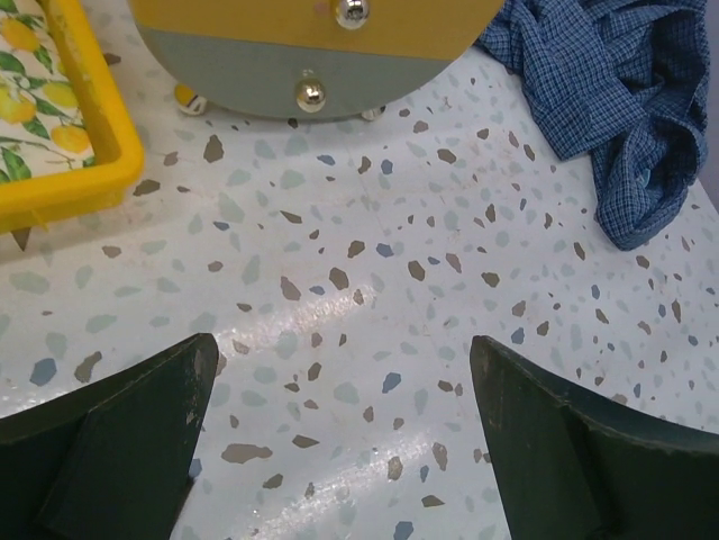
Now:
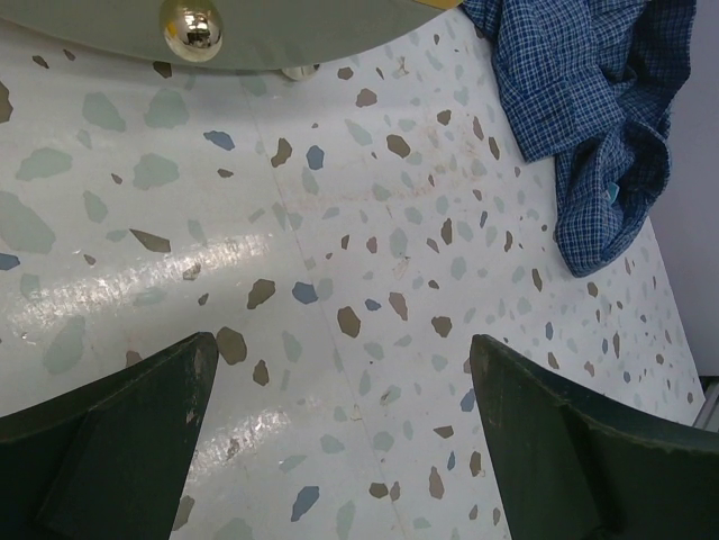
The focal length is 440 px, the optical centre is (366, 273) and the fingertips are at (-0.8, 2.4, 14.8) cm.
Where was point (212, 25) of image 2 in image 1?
[321, 91]
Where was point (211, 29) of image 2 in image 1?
[320, 94]
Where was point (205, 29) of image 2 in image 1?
[317, 94]
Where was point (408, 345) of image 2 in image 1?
[463, 290]
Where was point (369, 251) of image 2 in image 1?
[428, 225]
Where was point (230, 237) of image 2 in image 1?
[335, 216]
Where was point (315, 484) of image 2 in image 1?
[397, 372]
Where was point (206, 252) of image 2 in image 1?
[321, 224]
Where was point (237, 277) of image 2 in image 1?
[340, 238]
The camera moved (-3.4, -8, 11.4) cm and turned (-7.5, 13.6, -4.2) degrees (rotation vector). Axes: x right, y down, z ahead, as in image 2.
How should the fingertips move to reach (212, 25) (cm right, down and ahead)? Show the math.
In image 1: (321, 91)
Lens distortion: small
Without the rotation = (321, 91) rotated by (7.5, -13.6, 4.2) degrees = (221, 0)
Disparity in y = 0 − 25 = -25 px
Pixels from centre = 0 − 273 = -273 px
Depth = (focal length × move down − pixels from centre × move ahead) / disparity = (440 × (-8) − (-273) × 11.4) / (-25) = (-3520 − (-3112.2)) / (-25) = -407.8 / (-25) = 16.3 cm
Right of the camera ≈ -5.8 cm
Down from the camera ≈ -9.3 cm
Offset = (right, down, depth) − fingertips = (-5.8, -9.3, 16.3) − (-0.8, 2.4, 14.8) = (-5.0, -11.7, 1.5) cm
Between the fingers? no
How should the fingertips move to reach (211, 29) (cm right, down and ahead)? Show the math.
In image 1: (320, 94)
Lens distortion: small
Without the rotation = (320, 94) rotated by (7.5, -13.6, 4.2) degrees = (220, 3)
Disparity in y = 3 − 29 = -26 px
Pixels from centre = 3 − 273 = -270 px
Depth = (focal length × move down − pixels from centre × move ahead) / disparity = (440 × (-8) − (-270) × 11.4) / (-26) = (-3520 − (-3078)) / (-26) = -442 / (-26) = 17.0 cm
Right of the camera = (x − centre x) × depth / focal length = (211 − 366) × 17.0 / 440 = -6.0 cm
Down from the camera = (y − centre y) × depth / focal length = (29 − 273) × 17.0 / 440 = -9.4 cm
Offset = (right, down, depth) − fingertips = (-6.0, -9.4, 17.0) − (-0.8, 2.4, 14.8) = (-5.2, -11.8, 2.2) cm
Between the fingers? no
